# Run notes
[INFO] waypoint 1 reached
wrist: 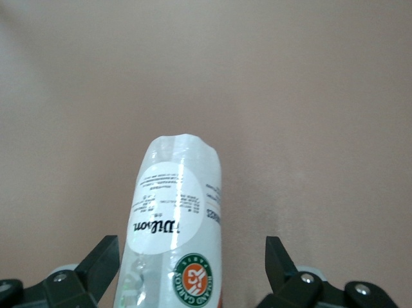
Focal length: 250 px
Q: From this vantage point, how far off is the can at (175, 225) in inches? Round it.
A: It's roughly 7 inches from the lens.
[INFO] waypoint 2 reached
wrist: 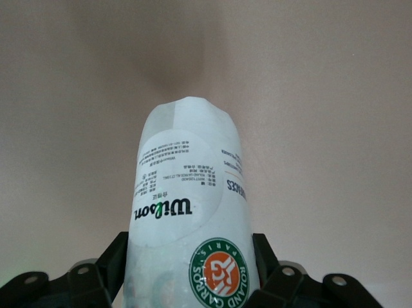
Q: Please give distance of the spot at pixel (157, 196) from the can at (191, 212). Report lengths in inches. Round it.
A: Roughly 1 inch.
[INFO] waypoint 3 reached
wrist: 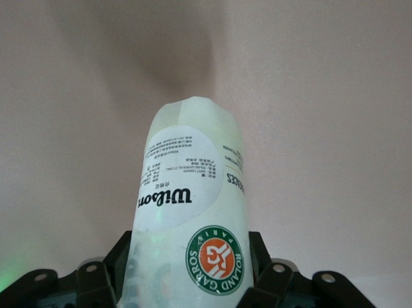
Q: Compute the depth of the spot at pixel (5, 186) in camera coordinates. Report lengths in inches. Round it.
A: That's 13 inches.
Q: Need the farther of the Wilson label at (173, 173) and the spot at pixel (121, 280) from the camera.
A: It would be the Wilson label at (173, 173).
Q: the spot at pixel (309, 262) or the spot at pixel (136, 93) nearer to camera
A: the spot at pixel (136, 93)
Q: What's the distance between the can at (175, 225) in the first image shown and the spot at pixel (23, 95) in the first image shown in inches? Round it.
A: Around 15 inches, point to point.
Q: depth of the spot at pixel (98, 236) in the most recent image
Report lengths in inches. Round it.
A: Close to 15 inches.
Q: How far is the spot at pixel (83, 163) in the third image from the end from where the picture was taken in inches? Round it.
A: Somewhere near 12 inches.
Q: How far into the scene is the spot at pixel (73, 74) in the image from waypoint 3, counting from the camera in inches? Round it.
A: About 10 inches from the camera.
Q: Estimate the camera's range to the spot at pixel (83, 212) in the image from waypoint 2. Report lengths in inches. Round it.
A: 14 inches from the camera.
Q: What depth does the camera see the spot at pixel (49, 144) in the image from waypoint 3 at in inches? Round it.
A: It's 12 inches away.
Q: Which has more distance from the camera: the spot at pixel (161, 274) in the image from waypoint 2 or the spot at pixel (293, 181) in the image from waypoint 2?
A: The farther one is the spot at pixel (293, 181) in the image from waypoint 2.
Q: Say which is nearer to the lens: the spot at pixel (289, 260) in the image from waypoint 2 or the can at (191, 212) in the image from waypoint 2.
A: Looks like the can at (191, 212) in the image from waypoint 2.
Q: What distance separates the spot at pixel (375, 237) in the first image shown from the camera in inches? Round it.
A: It's 8 inches away.
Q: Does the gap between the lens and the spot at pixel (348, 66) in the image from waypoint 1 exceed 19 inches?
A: Nope
